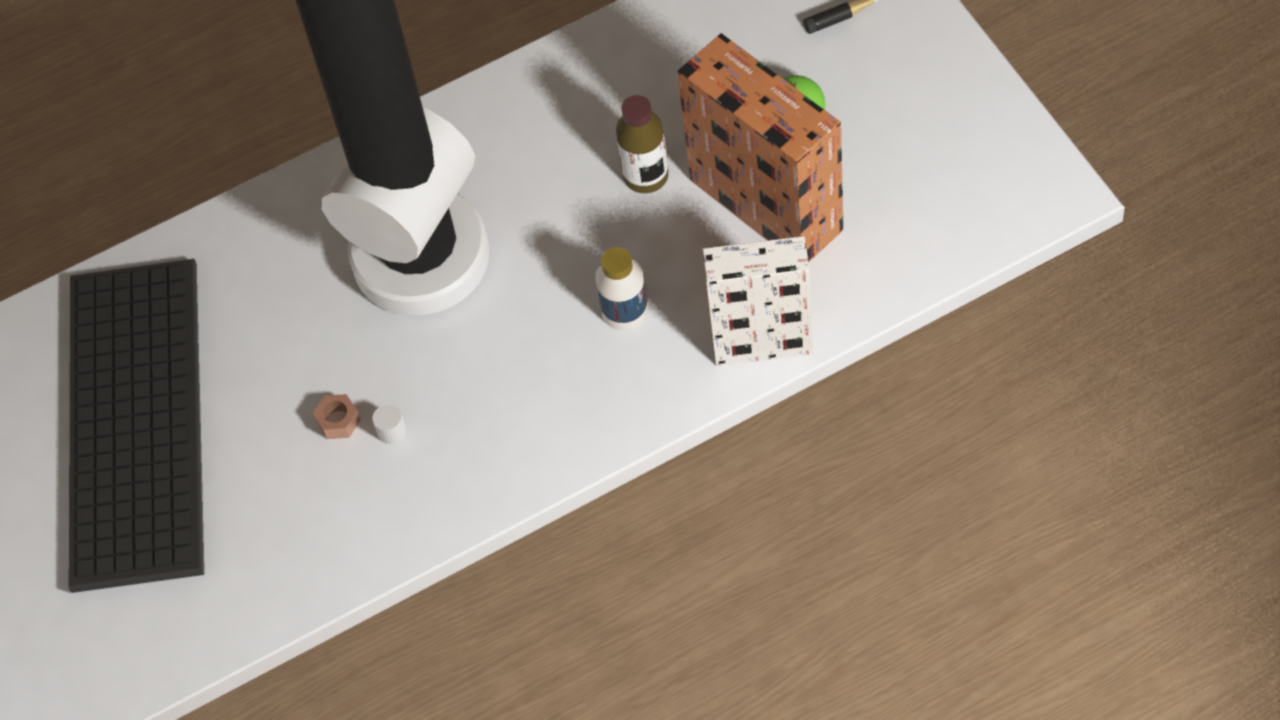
Q: Check if pixel (1016, 411) is closer to camera than the keyboard at (135, 427). Answer yes or no.
A: no
Q: Figure out whether pixel (1230, 50) or the nut at (331, 407) is nearer the camera. Answer in a sentence.
A: The nut at (331, 407) is the nearer one.
Q: Estimate the distance from the camera to the box at (759, 300). A rough figure will do. Answer in a sentence.
A: It's 2.4 metres away.
